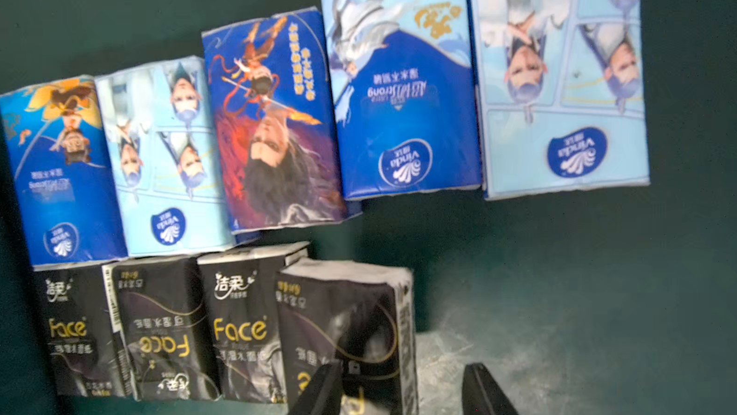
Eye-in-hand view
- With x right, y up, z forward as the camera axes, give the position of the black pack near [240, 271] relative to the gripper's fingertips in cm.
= -6.5, 2.6, 4.1
